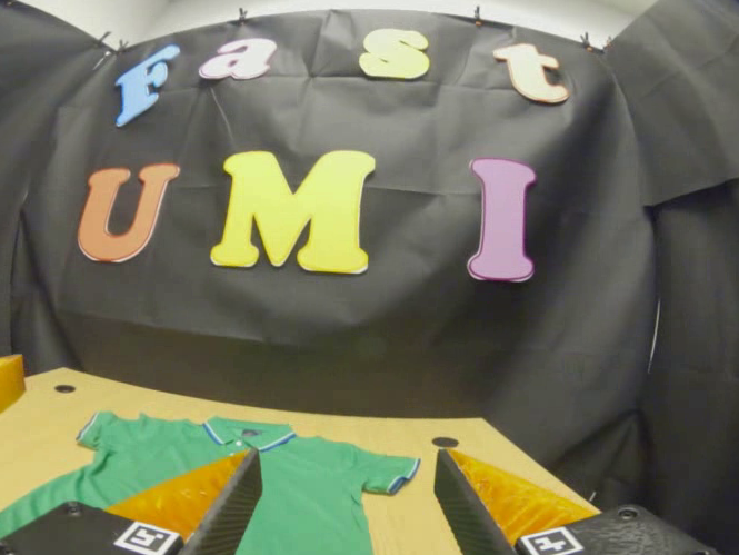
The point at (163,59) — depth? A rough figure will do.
The range from the camera to the point at (163,59) is 34in.
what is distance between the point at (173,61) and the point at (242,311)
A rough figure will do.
The real-world distance between the point at (173,61) and the point at (242,311) is approximately 41in.
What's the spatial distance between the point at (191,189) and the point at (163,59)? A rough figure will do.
The direct distance between the point at (191,189) and the point at (163,59) works out to 28in.
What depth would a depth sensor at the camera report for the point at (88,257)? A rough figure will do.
In camera coordinates, the point at (88,257) has a depth of 29in.
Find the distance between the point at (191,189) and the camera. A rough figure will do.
Measured from the camera, the point at (191,189) is 30in away.
